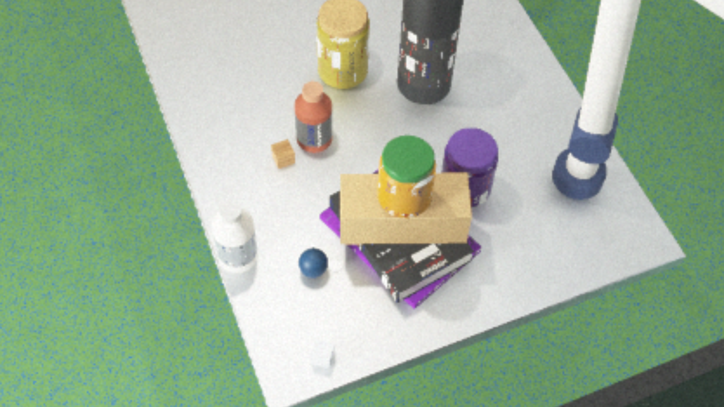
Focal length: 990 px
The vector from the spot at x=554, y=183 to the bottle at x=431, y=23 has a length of 0.31 m.
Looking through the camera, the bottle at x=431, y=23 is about 1.41 m away.
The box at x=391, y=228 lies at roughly 1.35 m from the camera.
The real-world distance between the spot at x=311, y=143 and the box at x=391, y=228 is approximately 0.22 m.
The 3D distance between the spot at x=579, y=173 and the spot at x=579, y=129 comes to 0.09 m.
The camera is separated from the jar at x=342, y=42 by 1.48 m.
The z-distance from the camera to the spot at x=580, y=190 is 1.45 m.
